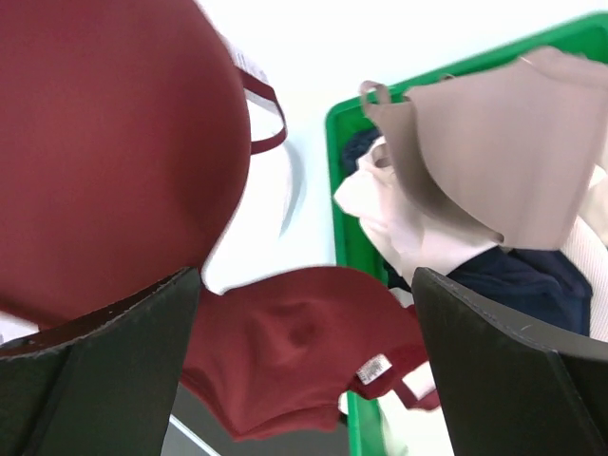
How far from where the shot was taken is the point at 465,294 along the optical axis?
0.108 meters

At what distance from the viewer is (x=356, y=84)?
44.2cm

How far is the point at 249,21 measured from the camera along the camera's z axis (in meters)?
0.557

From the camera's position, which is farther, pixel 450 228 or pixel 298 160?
pixel 298 160

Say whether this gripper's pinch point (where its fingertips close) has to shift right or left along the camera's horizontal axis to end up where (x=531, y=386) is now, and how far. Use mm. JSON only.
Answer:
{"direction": "right", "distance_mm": 44}

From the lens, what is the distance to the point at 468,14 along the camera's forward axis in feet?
1.249

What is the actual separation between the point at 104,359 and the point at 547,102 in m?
0.310

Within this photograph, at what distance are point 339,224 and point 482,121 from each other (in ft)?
0.503

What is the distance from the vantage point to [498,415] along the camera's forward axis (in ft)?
0.273

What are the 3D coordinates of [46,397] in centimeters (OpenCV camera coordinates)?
(-4.5, 2.9, 6.3)

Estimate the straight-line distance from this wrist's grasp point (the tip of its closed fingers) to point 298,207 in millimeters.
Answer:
316

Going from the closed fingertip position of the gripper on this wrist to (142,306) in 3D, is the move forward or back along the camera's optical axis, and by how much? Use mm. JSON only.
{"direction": "back", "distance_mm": 49}

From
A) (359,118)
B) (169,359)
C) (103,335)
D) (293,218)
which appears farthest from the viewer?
(293,218)

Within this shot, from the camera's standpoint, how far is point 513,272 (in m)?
0.256

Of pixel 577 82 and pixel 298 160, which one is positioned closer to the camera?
pixel 577 82

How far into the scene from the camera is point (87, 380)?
0.075 m

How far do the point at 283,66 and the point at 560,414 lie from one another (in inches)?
20.45

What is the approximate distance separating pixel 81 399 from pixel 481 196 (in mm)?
256

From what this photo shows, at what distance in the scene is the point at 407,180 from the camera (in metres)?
0.297

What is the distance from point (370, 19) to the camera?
1.457 ft

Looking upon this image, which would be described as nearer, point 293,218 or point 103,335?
point 103,335

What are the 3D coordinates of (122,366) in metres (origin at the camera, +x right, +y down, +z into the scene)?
(-0.045, 0.033, 0.089)

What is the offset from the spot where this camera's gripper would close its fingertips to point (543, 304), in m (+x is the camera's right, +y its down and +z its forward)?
(0.154, 0.031, 0.089)

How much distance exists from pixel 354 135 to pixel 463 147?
0.131 meters

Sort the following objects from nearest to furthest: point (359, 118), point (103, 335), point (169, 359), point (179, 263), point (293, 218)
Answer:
point (103, 335) < point (169, 359) < point (179, 263) < point (359, 118) < point (293, 218)

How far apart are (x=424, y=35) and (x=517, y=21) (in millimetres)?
90

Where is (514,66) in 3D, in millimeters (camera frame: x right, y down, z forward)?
(164, -131, 293)
